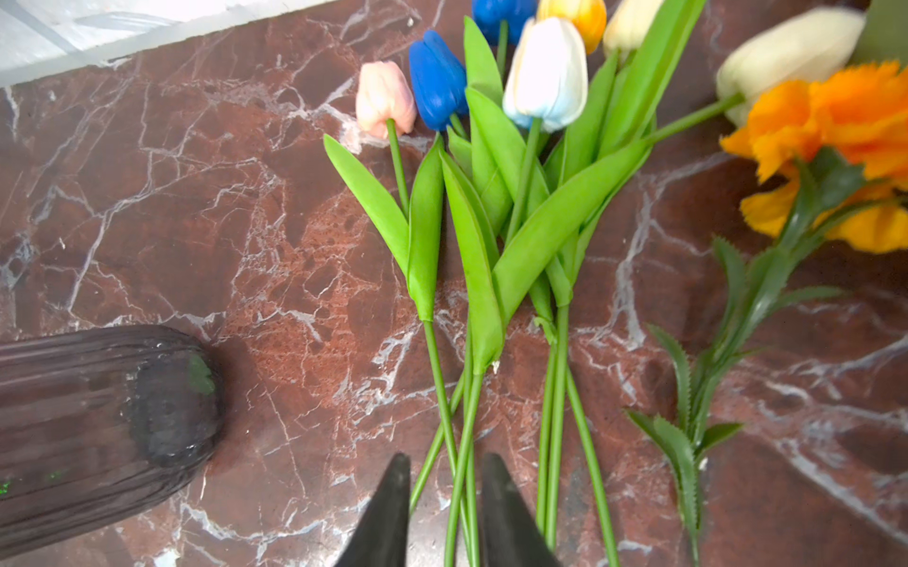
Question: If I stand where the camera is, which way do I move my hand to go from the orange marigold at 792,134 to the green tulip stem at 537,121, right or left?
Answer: left

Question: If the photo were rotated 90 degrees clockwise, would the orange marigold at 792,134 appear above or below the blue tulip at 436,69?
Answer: below

